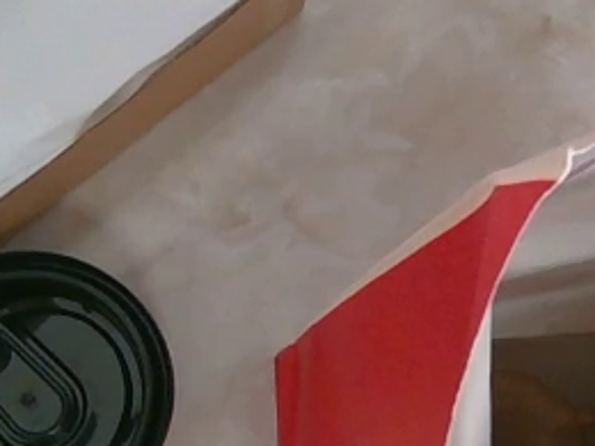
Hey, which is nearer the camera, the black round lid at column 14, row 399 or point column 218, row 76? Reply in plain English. Looking at the black round lid at column 14, row 399 and point column 218, row 76, what sits nearer the lens is the black round lid at column 14, row 399.
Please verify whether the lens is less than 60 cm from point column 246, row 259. Yes
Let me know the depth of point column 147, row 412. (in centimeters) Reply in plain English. Point column 147, row 412 sits 29.6 cm from the camera.
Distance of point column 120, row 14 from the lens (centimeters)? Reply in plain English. Measured from the camera, point column 120, row 14 is 30.4 cm away.
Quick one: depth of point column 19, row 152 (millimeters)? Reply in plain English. The camera sees point column 19, row 152 at a depth of 291 mm.
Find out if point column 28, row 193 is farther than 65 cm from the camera No
